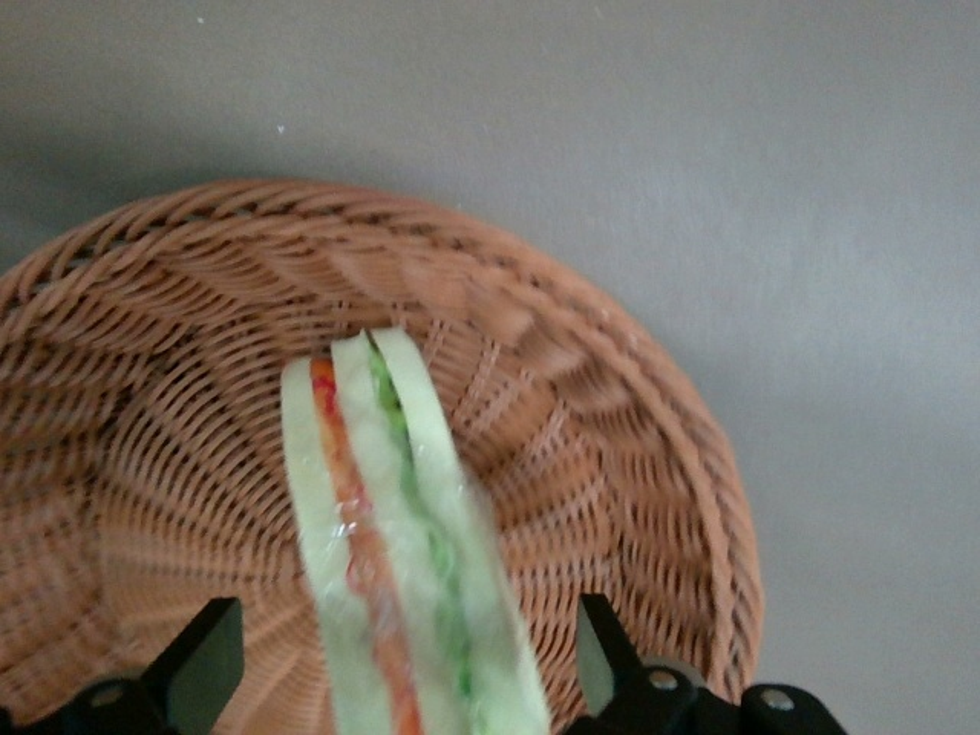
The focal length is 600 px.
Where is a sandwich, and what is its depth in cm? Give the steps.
Location: (391, 521)
Opposite edges: (303, 563), (492, 525)
Size in pixels = sqrt((492 - 303)^2 + (563 - 525)^2) = 193 px
Real size ≈ 5.4 cm
Depth = focal length * real size / size in pixels = 600 * 5.4 / 193 = 16.8 cm
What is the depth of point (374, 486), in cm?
17.0
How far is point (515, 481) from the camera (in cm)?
22.6
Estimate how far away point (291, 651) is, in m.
0.248
